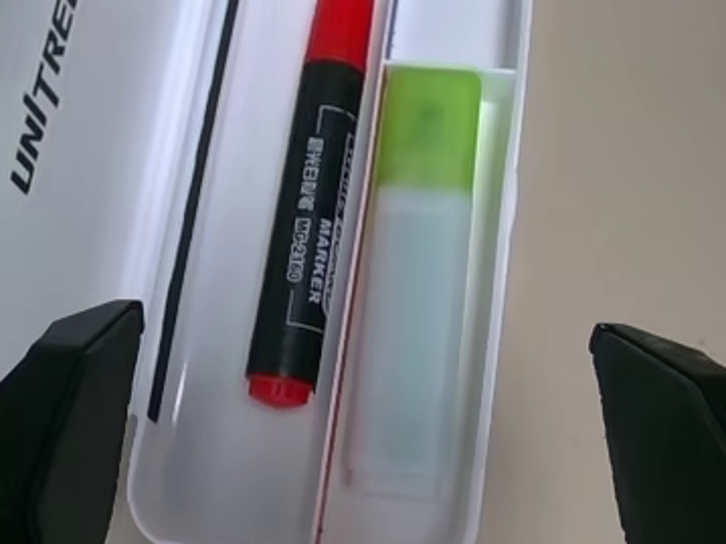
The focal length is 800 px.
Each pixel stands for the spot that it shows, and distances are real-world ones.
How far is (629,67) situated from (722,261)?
0.061m

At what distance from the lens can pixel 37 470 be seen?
0.260ft

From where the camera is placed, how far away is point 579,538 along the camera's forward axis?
19.4cm

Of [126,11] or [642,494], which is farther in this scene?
[126,11]

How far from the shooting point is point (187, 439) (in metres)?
0.203

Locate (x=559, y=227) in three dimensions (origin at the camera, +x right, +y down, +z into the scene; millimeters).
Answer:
(52, -12, 219)

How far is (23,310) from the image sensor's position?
6.69 inches

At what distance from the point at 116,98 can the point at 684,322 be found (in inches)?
6.12

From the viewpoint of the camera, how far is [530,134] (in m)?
0.228

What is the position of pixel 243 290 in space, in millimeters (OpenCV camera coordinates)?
(-33, 5, 215)

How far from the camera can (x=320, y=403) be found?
20.5 cm

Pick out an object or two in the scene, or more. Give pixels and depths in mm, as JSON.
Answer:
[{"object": "lime-green cap", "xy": [429, 128], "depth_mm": 216}, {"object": "red-and-black marker", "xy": [310, 217], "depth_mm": 208}]

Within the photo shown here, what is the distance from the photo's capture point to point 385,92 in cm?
22.3

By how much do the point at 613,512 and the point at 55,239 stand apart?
0.148 m

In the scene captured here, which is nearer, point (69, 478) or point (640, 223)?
point (69, 478)

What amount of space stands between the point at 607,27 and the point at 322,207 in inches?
3.92

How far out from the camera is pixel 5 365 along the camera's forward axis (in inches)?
6.48
